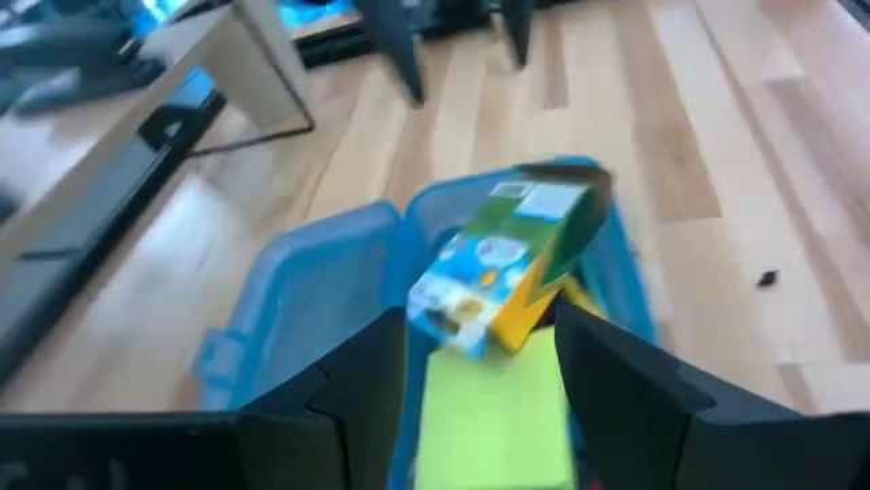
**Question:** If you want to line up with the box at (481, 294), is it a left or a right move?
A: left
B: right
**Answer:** B

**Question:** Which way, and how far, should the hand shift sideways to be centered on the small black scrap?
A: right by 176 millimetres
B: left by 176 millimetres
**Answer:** A

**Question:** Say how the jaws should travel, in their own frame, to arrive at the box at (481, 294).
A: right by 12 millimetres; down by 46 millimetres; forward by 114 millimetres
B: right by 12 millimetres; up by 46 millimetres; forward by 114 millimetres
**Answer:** A

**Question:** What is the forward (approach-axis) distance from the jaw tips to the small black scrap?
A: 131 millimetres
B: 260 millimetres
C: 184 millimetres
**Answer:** A

